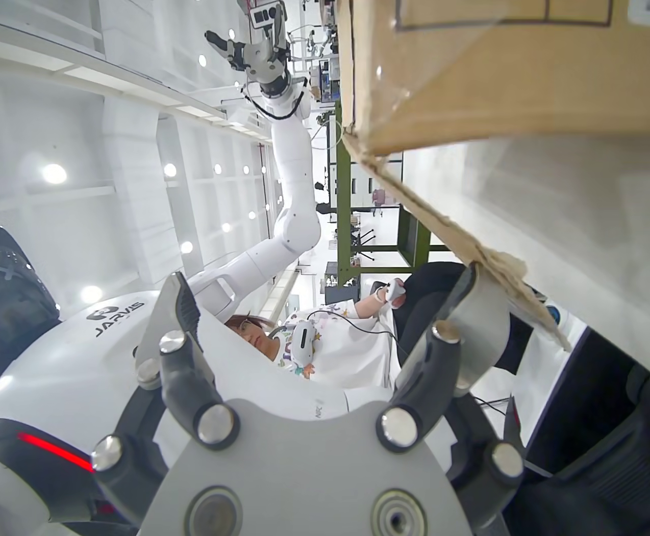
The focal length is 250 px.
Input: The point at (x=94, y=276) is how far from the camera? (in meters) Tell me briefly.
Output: The z-distance from the camera to the point at (x=94, y=276) is 3.578 meters.
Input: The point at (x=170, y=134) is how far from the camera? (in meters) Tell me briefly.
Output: The z-distance from the camera to the point at (x=170, y=134) is 4.602 meters.
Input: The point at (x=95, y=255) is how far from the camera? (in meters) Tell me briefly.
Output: The z-distance from the camera to the point at (x=95, y=255) is 3.566 meters.
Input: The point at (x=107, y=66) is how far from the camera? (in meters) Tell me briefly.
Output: The z-distance from the camera to the point at (x=107, y=66) is 3.113 meters.
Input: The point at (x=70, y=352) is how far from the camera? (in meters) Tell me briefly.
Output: The z-distance from the camera to the point at (x=70, y=352) is 0.233 meters.
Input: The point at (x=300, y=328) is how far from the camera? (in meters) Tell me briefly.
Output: The z-distance from the camera to the point at (x=300, y=328) is 0.855 meters.
